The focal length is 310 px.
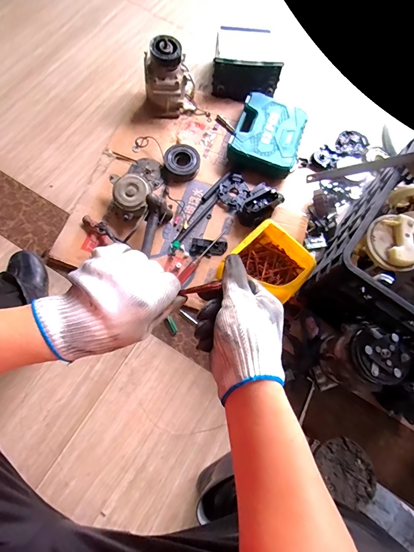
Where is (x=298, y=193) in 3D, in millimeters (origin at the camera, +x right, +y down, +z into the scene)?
(283, -255, 961)

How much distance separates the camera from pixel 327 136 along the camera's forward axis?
1.016 metres

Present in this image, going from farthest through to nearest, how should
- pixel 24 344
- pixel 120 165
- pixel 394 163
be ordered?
pixel 120 165 → pixel 394 163 → pixel 24 344

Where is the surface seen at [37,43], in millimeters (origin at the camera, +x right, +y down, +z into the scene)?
(-613, -837, 1120)

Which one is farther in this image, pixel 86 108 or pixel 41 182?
pixel 86 108

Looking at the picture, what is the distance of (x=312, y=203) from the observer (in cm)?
92.1

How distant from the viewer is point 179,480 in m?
0.699

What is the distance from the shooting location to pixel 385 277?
82.6 cm

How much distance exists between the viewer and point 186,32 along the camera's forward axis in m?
1.195

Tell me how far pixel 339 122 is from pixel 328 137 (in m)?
0.088

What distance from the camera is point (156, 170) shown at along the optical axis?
36.74 inches

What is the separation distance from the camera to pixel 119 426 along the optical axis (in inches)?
28.22

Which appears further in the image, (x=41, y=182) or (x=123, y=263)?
(x=41, y=182)

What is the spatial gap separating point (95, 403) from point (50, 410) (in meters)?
0.104

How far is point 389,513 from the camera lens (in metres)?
0.630

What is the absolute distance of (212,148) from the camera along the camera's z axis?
98.8 centimetres

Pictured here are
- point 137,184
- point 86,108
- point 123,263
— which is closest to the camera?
point 123,263

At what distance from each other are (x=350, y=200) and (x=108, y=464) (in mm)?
948

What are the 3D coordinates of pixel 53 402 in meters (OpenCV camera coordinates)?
(-0.358, 0.294, 0.724)

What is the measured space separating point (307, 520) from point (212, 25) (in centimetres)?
148.4

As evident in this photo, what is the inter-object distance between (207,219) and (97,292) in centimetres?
63.8

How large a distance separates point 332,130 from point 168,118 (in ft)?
1.781

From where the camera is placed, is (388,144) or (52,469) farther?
(388,144)
